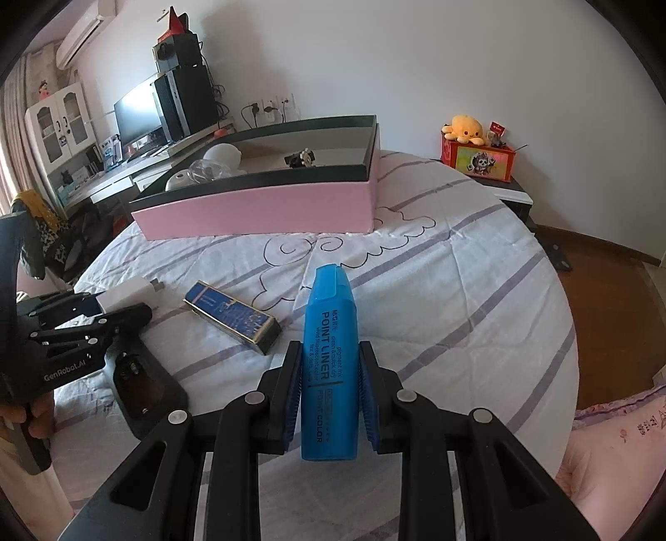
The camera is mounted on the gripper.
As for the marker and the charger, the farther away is the charger.
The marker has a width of 2 cm.
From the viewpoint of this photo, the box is 21 cm away.
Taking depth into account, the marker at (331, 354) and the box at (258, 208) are 15 cm apart.
